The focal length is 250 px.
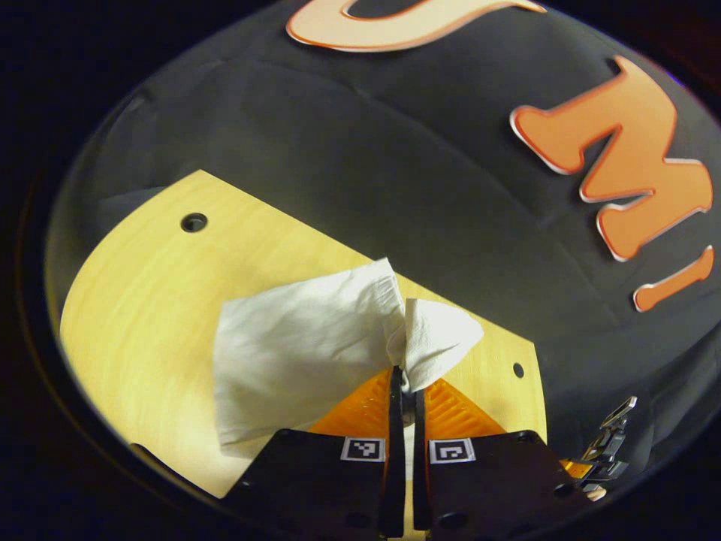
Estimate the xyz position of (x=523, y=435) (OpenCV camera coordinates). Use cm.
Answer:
(5.1, 6.5, 4.9)

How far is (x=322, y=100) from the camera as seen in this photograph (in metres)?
0.26

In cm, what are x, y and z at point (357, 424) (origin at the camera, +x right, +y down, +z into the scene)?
(-0.5, 7.2, 8.0)

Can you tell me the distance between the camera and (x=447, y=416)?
0.08 meters

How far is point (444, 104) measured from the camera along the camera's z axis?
0.716 feet

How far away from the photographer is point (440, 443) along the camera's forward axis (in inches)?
2.34

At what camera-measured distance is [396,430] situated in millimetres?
75

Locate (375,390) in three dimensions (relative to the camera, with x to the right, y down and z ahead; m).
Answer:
(0.005, 0.070, 0.111)

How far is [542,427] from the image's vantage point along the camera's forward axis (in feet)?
1.28

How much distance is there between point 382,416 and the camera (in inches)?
3.36

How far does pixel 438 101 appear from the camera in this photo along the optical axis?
0.715ft

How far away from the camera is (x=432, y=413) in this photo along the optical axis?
0.09 meters
